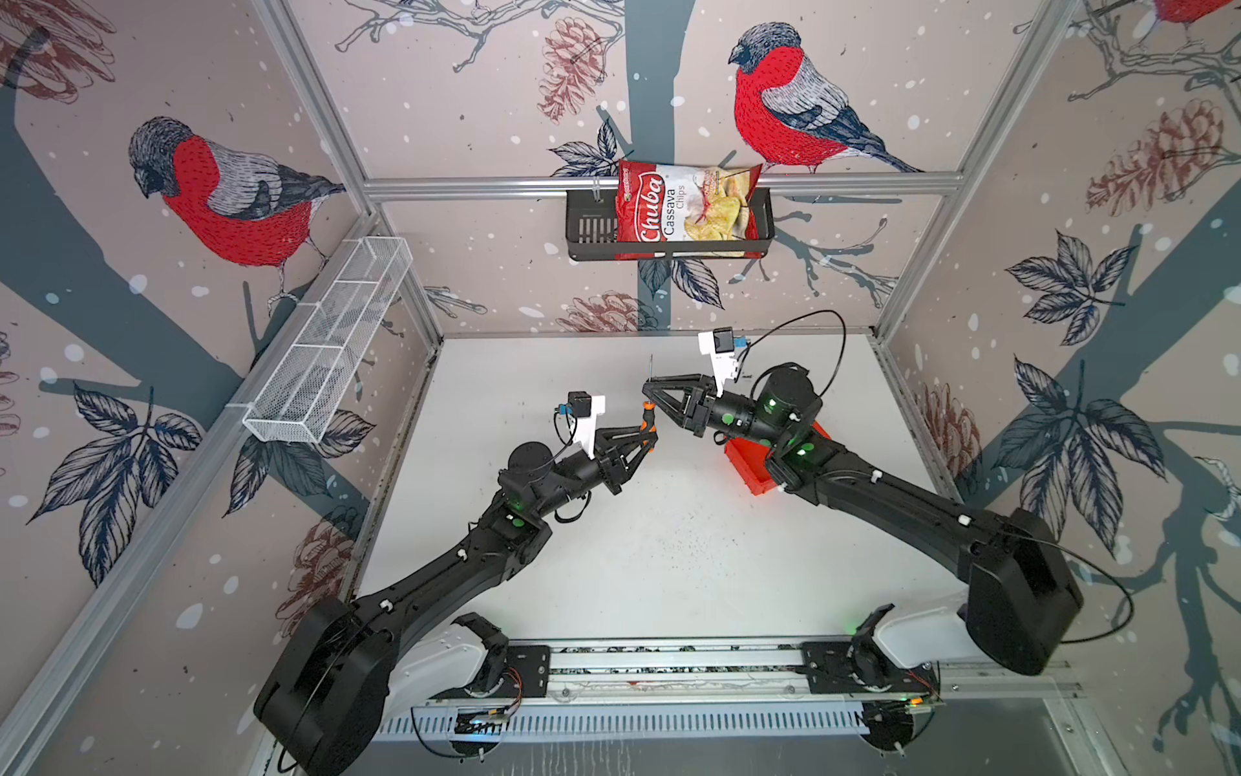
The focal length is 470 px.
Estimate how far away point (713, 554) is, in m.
0.87
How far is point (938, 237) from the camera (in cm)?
101.7
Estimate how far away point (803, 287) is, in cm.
118.6
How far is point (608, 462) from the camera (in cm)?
64.3
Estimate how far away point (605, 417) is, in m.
0.65
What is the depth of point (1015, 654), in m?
0.44
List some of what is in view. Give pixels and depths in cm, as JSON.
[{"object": "red cassava chips bag", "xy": [677, 204], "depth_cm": 88.8}]
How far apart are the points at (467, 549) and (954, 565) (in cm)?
51.9
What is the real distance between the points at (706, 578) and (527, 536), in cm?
39.2
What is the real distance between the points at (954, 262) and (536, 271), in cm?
92.8
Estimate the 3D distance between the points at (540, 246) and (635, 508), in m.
0.62
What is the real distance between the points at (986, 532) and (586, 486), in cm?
46.0
